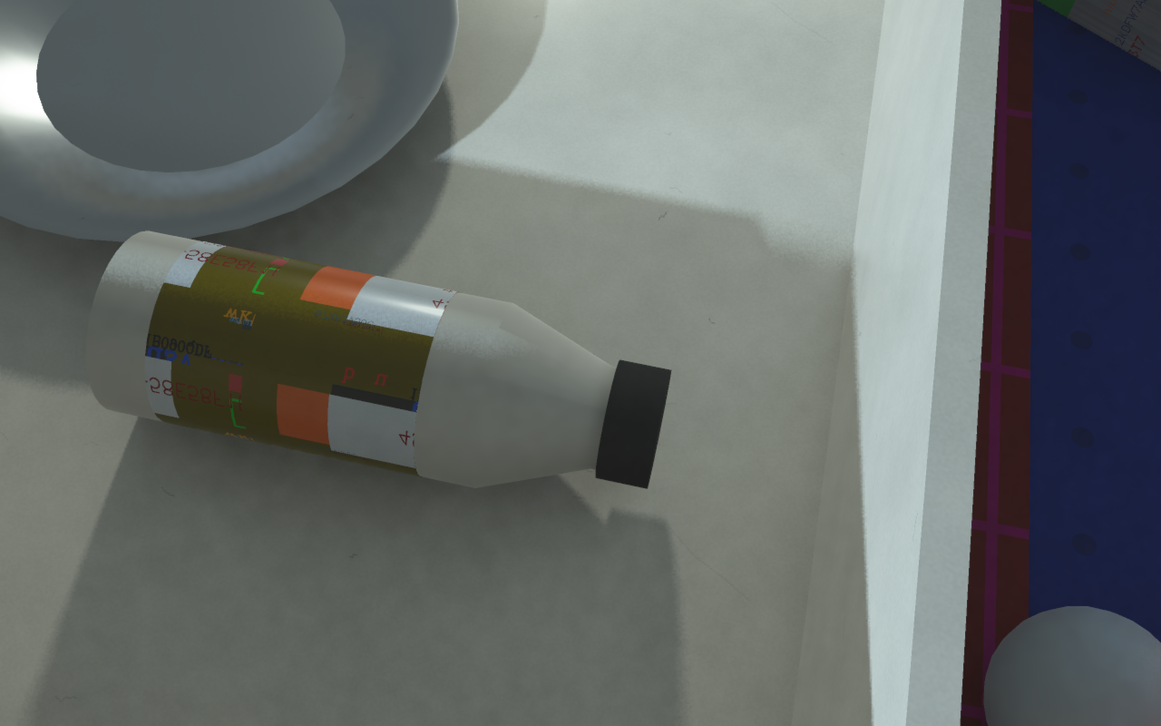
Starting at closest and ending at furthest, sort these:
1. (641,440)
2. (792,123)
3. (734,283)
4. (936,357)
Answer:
(936,357), (641,440), (734,283), (792,123)

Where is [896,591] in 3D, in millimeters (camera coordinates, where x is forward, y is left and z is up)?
(198, -51, -37)

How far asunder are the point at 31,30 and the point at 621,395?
24.1 cm

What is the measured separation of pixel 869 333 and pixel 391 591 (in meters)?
0.13

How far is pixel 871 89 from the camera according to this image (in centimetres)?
39.7

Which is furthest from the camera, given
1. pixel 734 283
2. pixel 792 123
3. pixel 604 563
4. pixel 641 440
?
pixel 792 123

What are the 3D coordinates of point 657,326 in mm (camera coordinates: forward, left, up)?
(347, -22, 10)

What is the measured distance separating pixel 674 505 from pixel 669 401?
31mm

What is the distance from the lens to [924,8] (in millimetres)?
310

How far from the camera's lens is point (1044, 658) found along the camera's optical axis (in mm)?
263

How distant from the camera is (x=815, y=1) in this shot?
1.370ft

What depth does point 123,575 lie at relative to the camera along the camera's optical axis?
11.98 inches

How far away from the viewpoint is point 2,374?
0.33 meters

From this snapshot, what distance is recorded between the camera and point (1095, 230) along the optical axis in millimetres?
373

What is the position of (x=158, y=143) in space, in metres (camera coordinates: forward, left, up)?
(0.372, 0.128, 0.067)

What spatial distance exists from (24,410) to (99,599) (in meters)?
0.06

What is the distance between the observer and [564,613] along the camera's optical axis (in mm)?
302

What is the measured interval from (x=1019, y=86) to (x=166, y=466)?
29.0 cm

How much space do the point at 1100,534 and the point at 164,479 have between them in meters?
0.24

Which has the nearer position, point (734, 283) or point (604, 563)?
point (604, 563)

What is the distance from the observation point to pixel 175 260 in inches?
11.73

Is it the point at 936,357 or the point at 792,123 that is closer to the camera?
the point at 936,357
